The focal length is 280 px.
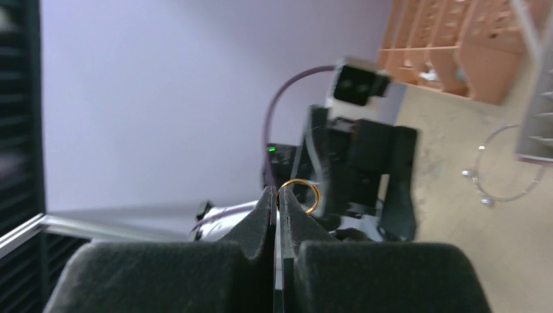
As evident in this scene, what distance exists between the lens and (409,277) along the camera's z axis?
0.03m

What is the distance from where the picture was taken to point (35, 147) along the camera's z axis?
8.181 ft

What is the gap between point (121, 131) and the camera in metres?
0.77

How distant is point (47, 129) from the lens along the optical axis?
2.532ft

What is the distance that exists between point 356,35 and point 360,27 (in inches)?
0.81

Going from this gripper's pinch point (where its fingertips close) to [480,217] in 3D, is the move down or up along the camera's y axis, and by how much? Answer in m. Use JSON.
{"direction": "down", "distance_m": 0.065}

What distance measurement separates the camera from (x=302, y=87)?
72.3cm

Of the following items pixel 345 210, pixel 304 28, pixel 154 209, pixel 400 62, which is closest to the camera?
pixel 345 210

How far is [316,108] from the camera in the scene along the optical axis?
0.917 feet

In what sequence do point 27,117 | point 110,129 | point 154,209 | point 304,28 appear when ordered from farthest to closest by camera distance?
point 27,117, point 154,209, point 110,129, point 304,28

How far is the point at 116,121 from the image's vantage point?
0.76 meters

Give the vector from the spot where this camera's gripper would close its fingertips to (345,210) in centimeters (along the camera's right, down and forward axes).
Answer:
(6.4, 3.3, 12.7)

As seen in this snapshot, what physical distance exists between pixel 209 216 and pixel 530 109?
1.471ft

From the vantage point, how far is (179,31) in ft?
2.25

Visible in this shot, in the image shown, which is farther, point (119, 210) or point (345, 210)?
point (119, 210)

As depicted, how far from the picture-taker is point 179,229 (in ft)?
2.84

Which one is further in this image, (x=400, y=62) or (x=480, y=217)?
(x=400, y=62)

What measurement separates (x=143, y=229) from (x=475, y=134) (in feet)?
2.90

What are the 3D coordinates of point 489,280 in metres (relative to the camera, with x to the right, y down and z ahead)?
(0.271, 0.155, 0.365)

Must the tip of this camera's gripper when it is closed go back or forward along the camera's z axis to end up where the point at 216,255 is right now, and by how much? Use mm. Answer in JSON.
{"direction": "back", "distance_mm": 117}

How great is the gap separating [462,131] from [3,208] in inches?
126.33

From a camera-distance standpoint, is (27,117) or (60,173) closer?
(60,173)

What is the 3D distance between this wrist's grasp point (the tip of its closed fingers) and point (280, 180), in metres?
0.20

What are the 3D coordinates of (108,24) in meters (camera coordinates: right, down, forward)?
(-0.424, -0.334, 0.685)

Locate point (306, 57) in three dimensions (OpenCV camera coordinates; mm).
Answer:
(62, -257, 700)

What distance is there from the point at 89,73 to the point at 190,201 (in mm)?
429

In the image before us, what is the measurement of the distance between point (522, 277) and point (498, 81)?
254 millimetres
